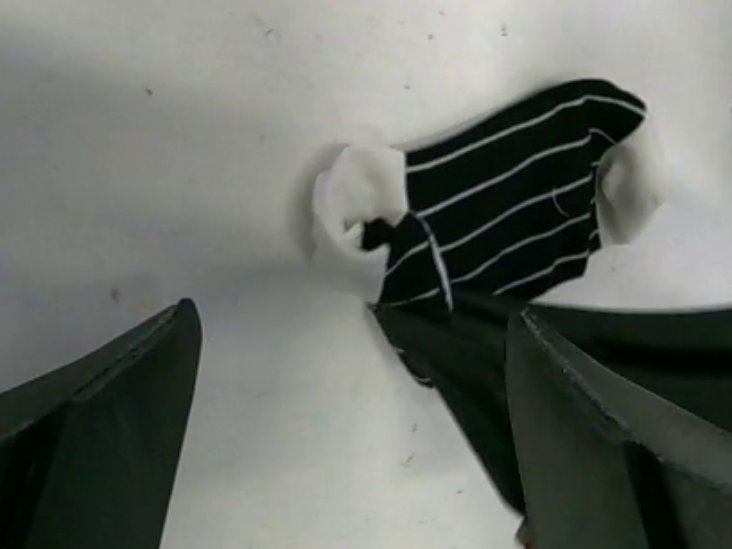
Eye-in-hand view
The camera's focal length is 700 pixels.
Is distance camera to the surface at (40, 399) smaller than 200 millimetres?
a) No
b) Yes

b) Yes

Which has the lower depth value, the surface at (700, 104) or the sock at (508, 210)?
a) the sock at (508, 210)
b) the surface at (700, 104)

a) the sock at (508, 210)

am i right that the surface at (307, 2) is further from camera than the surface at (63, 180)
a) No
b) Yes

b) Yes

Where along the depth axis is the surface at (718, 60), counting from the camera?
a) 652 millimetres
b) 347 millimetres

b) 347 millimetres

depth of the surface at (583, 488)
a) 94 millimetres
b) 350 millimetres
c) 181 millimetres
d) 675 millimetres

a) 94 millimetres

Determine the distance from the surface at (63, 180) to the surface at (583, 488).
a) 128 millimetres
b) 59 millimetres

a) 128 millimetres

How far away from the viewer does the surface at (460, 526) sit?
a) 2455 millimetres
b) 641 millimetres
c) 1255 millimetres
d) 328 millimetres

d) 328 millimetres

